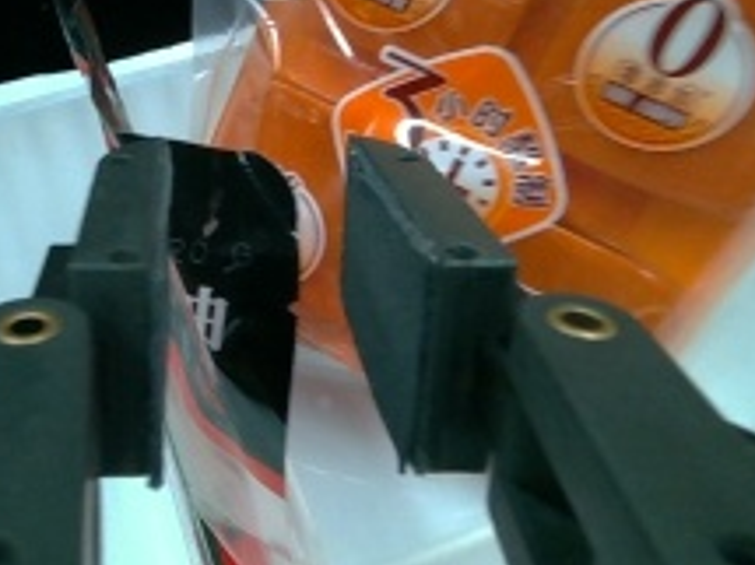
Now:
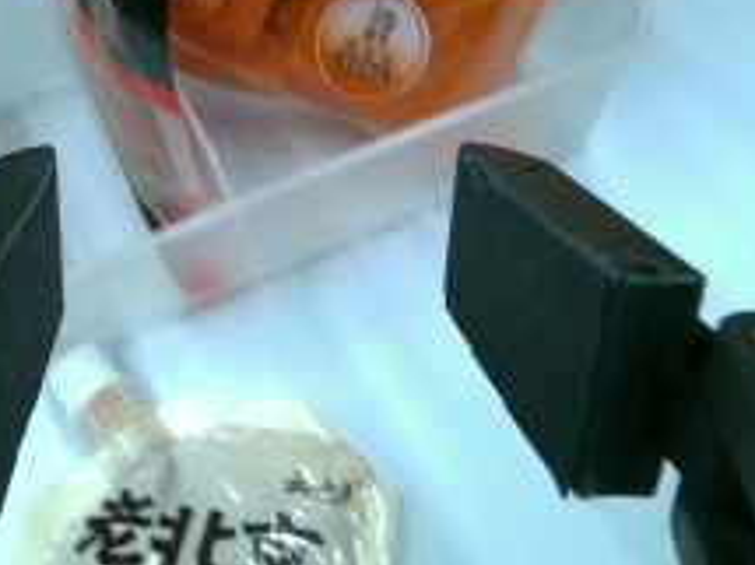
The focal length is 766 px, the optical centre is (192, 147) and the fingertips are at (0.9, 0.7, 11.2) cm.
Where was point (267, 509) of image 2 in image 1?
out of view
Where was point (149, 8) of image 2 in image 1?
[264, 374]
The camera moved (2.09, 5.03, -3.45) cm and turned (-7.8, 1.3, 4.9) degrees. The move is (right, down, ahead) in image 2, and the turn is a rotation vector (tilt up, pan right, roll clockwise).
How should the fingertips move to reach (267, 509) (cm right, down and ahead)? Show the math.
Same point in image 1: out of view, so can't triangulate
Estimated depth ≈ 18.5 cm
Right of the camera = (x - centre x) * depth / focal length = (267 - 192) * 18.5 / 766 = 1.8 cm
Down from the camera = (y - centre y) * depth / focal length = (509 - 147) * 18.5 / 766 = 8.7 cm
Offset = (right, down, depth) - fingertips = (1.8, 8.7, 18.5) - (0.9, 0.7, 11.2) = (0.9, 8.0, 7.3) cm
Would the fingertips close on that exact spot? no
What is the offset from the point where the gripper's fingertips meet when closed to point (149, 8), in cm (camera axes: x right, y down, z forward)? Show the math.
Same point in image 1: (264, 374)
Lens distortion: small
With the camera's turn undone = (264, 374) rotated by (7.8, -1.3, -4.9) degrees = (259, 258)
Parallax in y = 258 - 8 = 250 px
Pixels from centre = 258 - 147 = 111 px
Depth = (focal length * move down - pixels from centre * move ahead) / parallax = (766 * 5.03 - 111 * (-3.45)) / 250 = (3852.98 - (-382.95)) / 250 = 4235.93 / 250 = 16.9 cm
Right of the camera = (x - centre x) * depth / focal length = (149 - 192) * 16.9 / 766 = -0.9 cm
Down from the camera = (y - centre y) * depth / focal length = (8 - 147) * 16.9 / 766 = -3.1 cm
Offset = (right, down, depth) - fingertips = (-0.9, -3.1, 16.9) - (0.9, 0.7, 11.2) = (-1.8, -3.8, 5.7) cm
Would the fingertips close on that exact spot? no
